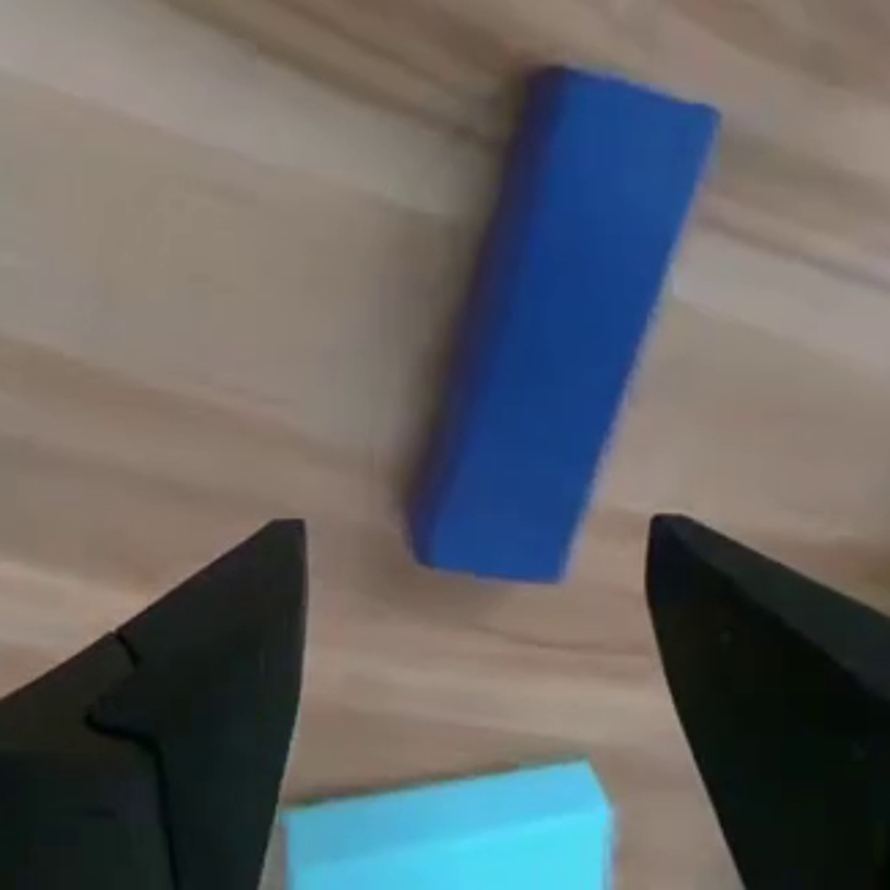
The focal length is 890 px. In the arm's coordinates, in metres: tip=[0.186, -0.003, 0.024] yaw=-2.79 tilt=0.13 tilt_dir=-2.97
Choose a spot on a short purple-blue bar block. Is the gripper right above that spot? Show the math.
Short purple-blue bar block: at (561, 318)
Where the gripper would land: (448, 449)
Error right in the picture ≈ 0.016 m
Error up in the picture ≈ 0.021 m
Picture right, in the arm's axes = (cos(yaw), sin(yaw)) = (cos(-2.79), sin(-2.79)) = (-0.939, -0.344)
Picture up, in the arm's axes = (-sin(yaw), cos(yaw)) = (0.344, -0.939)
Move = error right × picture right + error up × picture up = 0.016 × (-0.939, -0.344) + 0.021 × (0.344, -0.939) = (-0.008, -0.025) m
Goal = tip + move = (0.186, -0.003) + (-0.008, -0.025) = (0.178, -0.028) m
Distance to move = √((-0.008)² + (-0.025)²) = 0.026 m
Lined up (within 0.02 m)? 0.026 ≥ 0.02, so no
